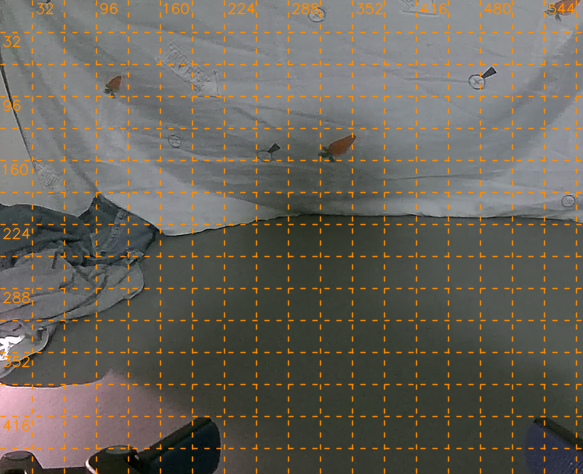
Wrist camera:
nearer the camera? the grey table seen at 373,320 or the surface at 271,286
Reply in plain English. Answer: The grey table seen at 373,320 is in front.
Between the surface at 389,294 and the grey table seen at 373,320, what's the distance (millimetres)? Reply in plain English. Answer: roughly 63 millimetres
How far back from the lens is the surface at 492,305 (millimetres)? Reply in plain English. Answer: Close to 567 millimetres.
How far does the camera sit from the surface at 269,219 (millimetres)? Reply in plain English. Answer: Around 897 millimetres.
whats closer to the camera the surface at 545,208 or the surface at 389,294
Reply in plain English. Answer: The closer one is the surface at 389,294.
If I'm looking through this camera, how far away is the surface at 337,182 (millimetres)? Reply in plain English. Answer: 819 millimetres.
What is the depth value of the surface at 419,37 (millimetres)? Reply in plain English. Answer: The camera is 701 millimetres from the surface at 419,37.
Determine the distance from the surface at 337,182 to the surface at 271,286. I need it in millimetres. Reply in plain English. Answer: Roughly 246 millimetres in a straight line.
